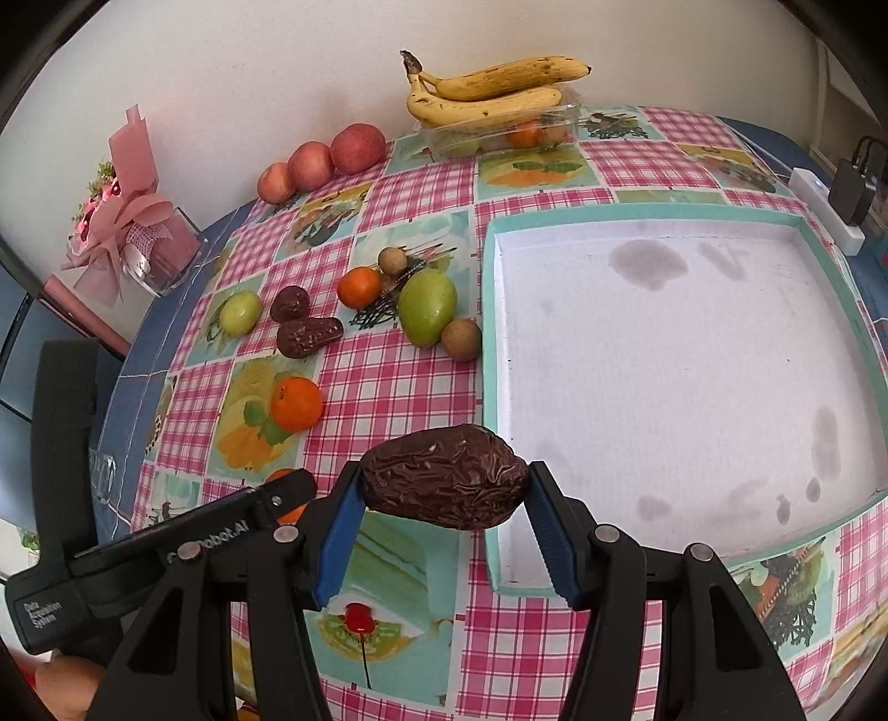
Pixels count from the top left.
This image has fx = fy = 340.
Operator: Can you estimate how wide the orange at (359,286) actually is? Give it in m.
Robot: roughly 0.035 metres
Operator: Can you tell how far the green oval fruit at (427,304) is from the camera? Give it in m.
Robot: 0.205 metres from the camera.
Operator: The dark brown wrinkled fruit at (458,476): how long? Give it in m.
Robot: I'd guess 0.052 metres.
